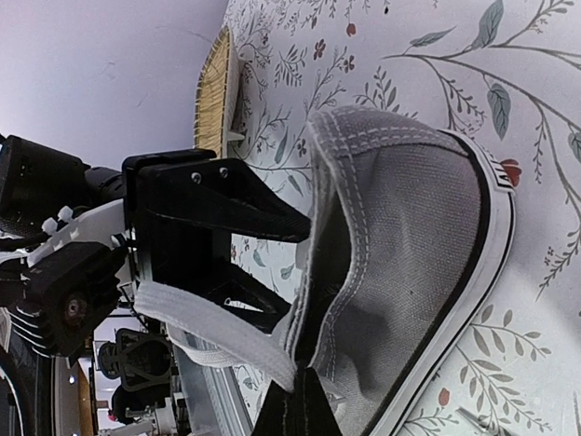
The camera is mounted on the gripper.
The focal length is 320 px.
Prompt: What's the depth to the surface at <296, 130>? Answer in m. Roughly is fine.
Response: roughly 0.25 metres

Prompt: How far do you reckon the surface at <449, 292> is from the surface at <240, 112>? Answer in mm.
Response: roughly 337 millimetres

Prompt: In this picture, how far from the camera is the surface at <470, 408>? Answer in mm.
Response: roughly 106 millimetres

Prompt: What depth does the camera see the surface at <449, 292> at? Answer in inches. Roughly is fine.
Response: roughly 4 inches

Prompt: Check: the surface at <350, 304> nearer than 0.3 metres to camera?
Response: yes

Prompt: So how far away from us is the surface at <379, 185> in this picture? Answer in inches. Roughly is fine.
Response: roughly 3 inches

